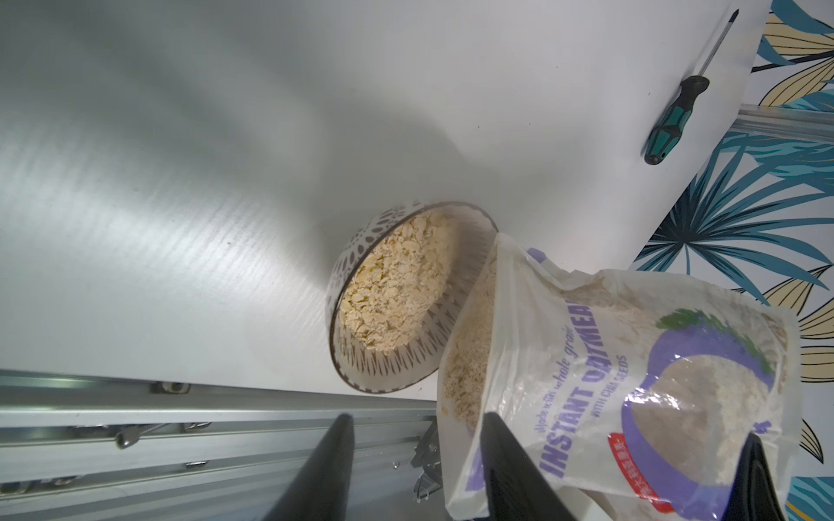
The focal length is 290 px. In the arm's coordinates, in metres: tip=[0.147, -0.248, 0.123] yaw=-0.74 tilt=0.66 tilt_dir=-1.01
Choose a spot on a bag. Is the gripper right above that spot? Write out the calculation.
Bag: at (610, 360)
Spot straight below the gripper: (301, 257)
Gap right in the picture ≈ 0.087 m
Gap up in the picture ≈ -0.012 m
Picture right, in the arm's axes = (cos(yaw), sin(yaw)) = (cos(-0.74), sin(-0.74)) = (0.738, -0.674)
Picture up, in the arm's axes = (-sin(yaw), cos(yaw)) = (0.674, 0.738)
Move = gap right × picture right + gap up × picture up = 0.087 × (0.738, -0.674) + (-0.012) × (0.674, 0.738) = (0.056, -0.067) m
New position = tip + move = (0.147, -0.248) + (0.056, -0.067) = (0.203, -0.315) m
Distance to move = √(0.056² + (-0.067)²) = 0.087 m
Lined up (within 0.02 m)? 0.087 ≥ 0.02, so no
